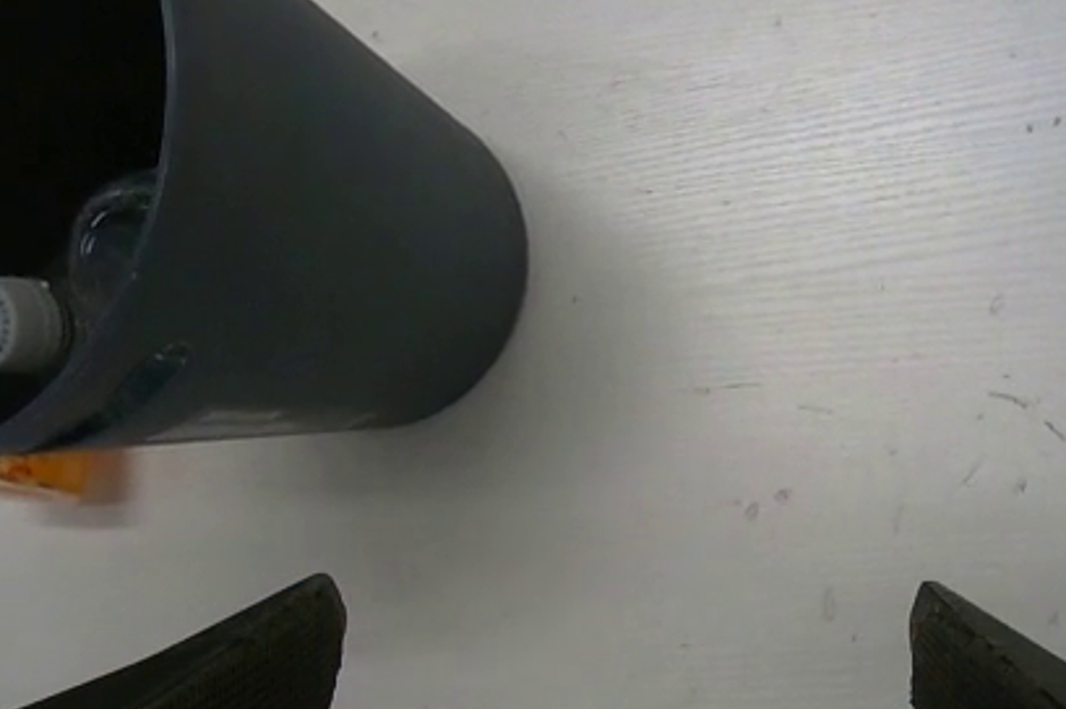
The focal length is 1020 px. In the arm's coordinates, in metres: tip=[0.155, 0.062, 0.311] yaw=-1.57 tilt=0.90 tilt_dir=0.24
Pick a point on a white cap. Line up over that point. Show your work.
White cap: at (6, 321)
Where the gripper would land: (859, 518)
Error right in the image ≈ -0.236 m
Error up in the image ≈ 0.064 m
Image right, in the arm's axes = (cos(yaw), sin(yaw)) = (cos(-1.57), sin(-1.57)) = (0.001, -1.000)
Image up, in the arm's axes = (-sin(yaw), cos(yaw)) = (1.000, 0.001)
Move = error right × image right + error up × image up = -0.236 × (0.001, -1.000) + 0.064 × (1.000, 0.001) = (0.064, 0.236) m
Target = tip + move = (0.155, 0.062) + (0.064, 0.236) = (0.219, 0.298) m
Distance to move = √(0.064² + 0.236²) = 0.245 m
Already lined up (within 0.02 m)? 0.245 ≥ 0.02, so no
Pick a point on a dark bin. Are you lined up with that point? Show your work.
Dark bin: at (53, 32)
Where the gripper would land: (859, 518)
Error right in the image ≈ -0.254 m
Error up in the image ≈ 0.168 m
Image right, in the arm's axes = (cos(yaw), sin(yaw)) = (cos(-1.57), sin(-1.57)) = (0.001, -1.000)
Image up, in the arm's axes = (-sin(yaw), cos(yaw)) = (1.000, 0.001)
Move = error right × image right + error up × image up = -0.254 × (0.001, -1.000) + 0.168 × (1.000, 0.001) = (0.168, 0.254) m
Target = tip + move = (0.155, 0.062) + (0.168, 0.254) = (0.323, 0.316) m
Distance to move = √(0.168² + 0.254²) = 0.305 m
Lined up (within 0.02 m)? 0.305 ≥ 0.02, so no
